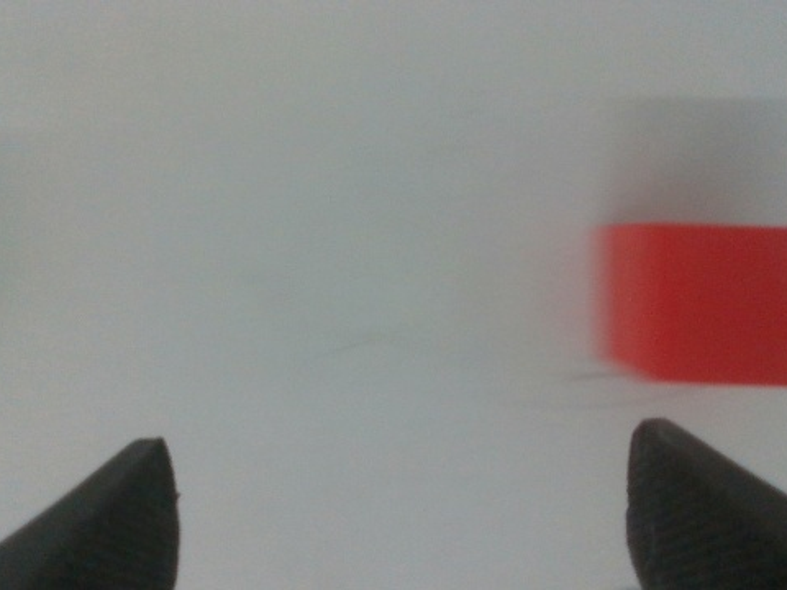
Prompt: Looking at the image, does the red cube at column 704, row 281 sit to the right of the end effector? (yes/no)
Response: Yes.

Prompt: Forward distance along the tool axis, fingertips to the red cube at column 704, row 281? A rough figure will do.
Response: 0.09 metres.

